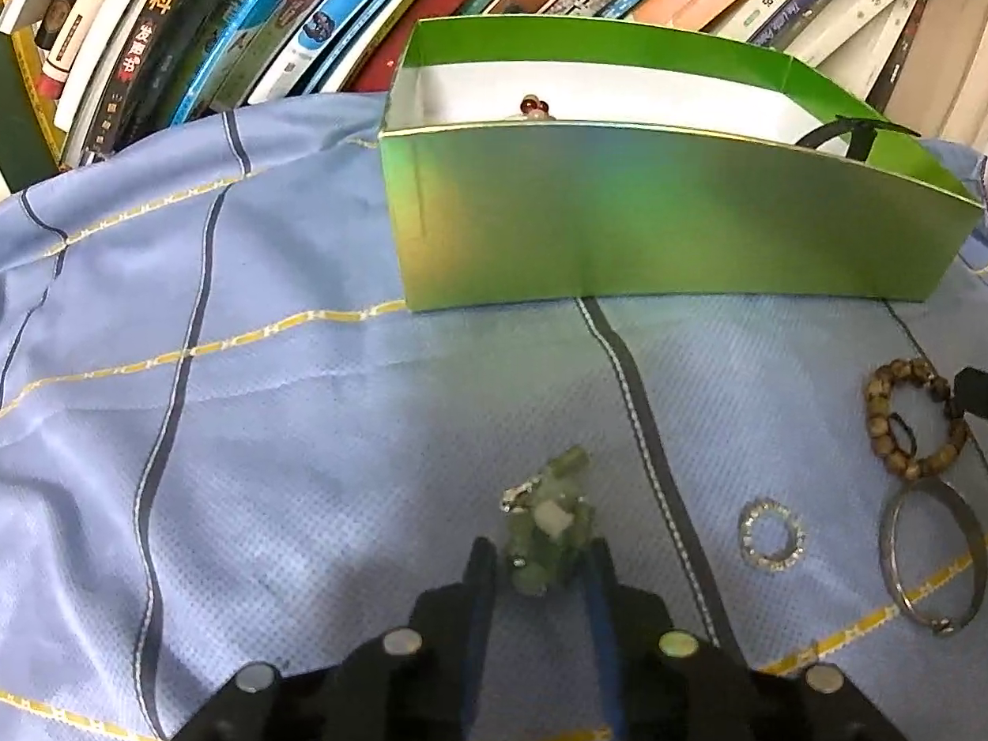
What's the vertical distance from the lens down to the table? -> 13.0 cm.
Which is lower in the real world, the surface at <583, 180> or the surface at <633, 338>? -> The surface at <633, 338>.
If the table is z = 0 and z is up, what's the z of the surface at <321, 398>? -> 0.0 cm.
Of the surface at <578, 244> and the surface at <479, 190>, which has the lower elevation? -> The surface at <578, 244>.
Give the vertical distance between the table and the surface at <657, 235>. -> 3.2 cm.
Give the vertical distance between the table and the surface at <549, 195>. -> 4.9 cm.
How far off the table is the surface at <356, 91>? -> 2.5 cm.
